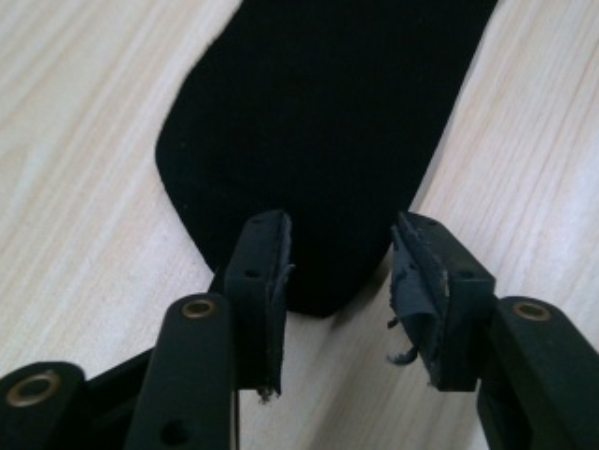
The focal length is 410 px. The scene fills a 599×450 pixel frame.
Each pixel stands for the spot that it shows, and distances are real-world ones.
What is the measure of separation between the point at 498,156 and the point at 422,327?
68 mm

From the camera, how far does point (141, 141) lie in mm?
142

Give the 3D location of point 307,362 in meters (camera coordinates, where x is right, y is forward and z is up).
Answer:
(0.002, 0.113, -0.038)

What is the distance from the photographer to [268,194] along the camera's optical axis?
11.3cm

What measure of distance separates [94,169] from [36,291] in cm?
4.4

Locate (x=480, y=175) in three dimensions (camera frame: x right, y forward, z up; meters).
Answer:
(0.054, 0.120, 0.015)

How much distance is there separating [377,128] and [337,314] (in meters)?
0.056

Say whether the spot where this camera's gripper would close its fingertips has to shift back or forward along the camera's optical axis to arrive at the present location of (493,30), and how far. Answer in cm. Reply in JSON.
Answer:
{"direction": "forward", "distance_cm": 2.0}

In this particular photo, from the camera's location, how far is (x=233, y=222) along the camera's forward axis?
111 mm

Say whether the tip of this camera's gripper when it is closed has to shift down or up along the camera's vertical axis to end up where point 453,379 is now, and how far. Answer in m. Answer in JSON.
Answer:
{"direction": "down", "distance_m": 0.021}

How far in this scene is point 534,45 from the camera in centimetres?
12.9

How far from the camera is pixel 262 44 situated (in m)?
0.144

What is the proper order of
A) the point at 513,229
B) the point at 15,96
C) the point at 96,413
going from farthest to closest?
the point at 15,96
the point at 513,229
the point at 96,413

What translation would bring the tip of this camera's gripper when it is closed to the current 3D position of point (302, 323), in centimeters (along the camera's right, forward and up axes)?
(-1.0, 0.2, -2.0)

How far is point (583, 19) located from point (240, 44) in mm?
114

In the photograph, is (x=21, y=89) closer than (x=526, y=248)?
No

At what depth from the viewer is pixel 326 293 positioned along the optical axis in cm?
10.9

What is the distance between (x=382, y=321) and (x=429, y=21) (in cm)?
10.1

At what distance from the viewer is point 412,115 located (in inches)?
5.04

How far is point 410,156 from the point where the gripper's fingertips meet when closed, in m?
0.038

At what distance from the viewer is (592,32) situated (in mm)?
127

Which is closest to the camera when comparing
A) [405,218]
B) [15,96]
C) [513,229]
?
[405,218]

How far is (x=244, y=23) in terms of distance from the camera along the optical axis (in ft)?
0.487

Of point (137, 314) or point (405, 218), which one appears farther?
point (137, 314)

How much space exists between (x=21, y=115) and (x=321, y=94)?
113 mm

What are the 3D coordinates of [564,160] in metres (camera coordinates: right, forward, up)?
(0.078, 0.117, 0.019)

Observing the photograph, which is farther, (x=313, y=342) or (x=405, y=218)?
(x=313, y=342)
